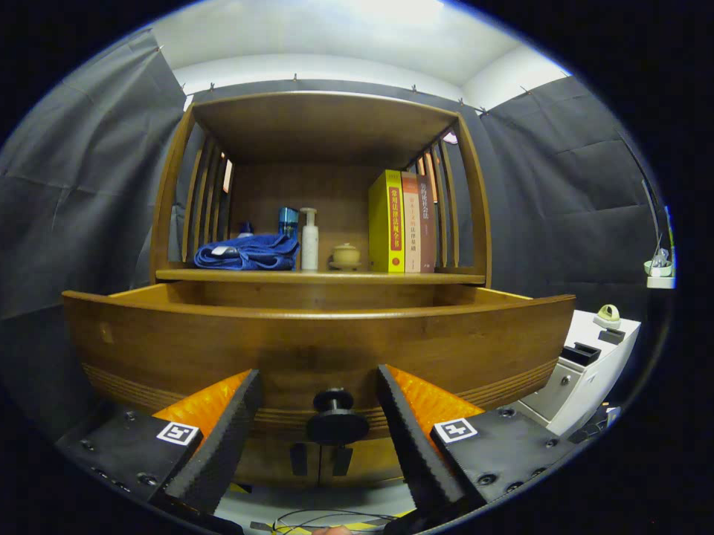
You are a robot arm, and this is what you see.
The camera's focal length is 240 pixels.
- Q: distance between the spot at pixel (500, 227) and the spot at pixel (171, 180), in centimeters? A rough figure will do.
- About 154cm
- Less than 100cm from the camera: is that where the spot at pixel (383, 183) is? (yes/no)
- Yes
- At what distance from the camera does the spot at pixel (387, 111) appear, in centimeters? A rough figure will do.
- About 42cm
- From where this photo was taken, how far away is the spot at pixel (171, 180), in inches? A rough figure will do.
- About 12in
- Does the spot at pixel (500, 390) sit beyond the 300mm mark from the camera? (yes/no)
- No
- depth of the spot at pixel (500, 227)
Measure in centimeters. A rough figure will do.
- About 127cm
